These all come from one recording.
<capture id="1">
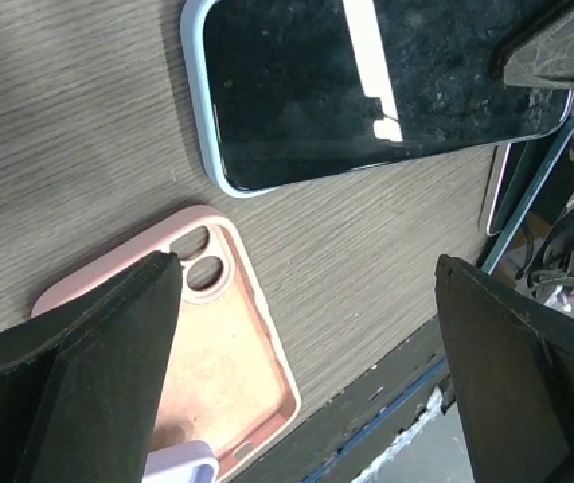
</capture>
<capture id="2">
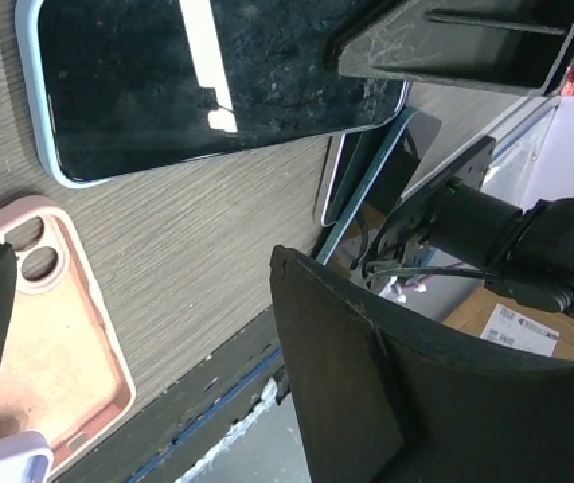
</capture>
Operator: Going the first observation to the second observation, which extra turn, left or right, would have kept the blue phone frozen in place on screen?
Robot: left
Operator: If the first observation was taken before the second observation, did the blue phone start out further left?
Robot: no
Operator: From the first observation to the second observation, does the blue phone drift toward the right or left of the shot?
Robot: left
